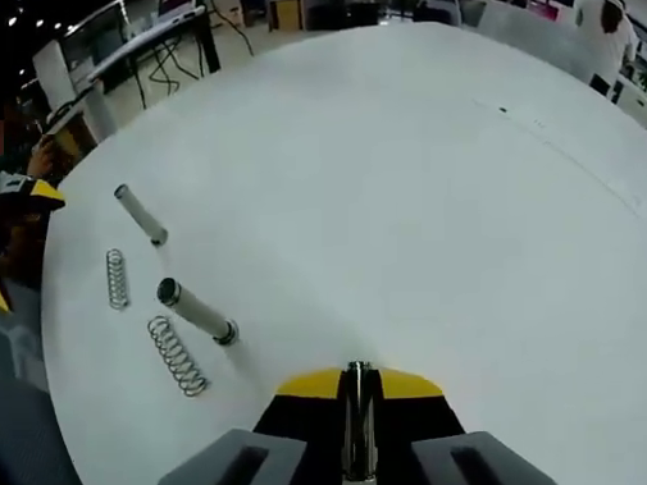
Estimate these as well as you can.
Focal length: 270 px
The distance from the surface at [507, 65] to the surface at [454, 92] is 333 mm.
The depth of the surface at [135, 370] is 135 mm.
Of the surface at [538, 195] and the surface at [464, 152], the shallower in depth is the surface at [538, 195].
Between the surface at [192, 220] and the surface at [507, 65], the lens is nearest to the surface at [192, 220].
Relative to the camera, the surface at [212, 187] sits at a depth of 225 mm.
